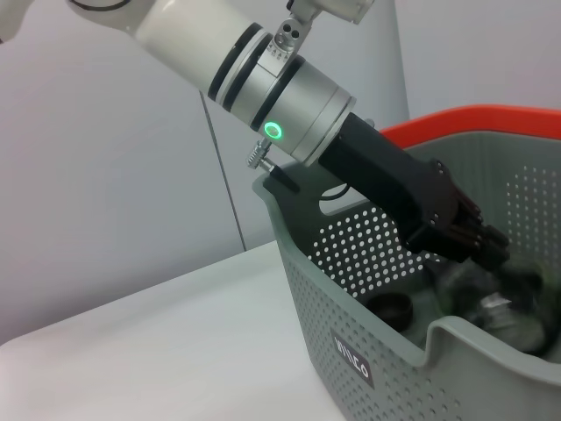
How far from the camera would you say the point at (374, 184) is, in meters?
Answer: 0.386 meters
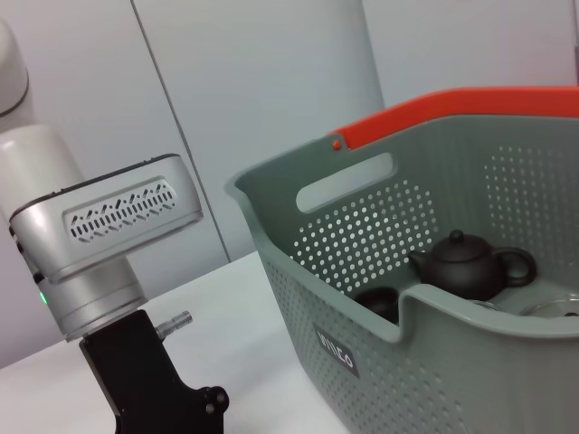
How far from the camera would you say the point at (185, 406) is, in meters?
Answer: 0.362 meters
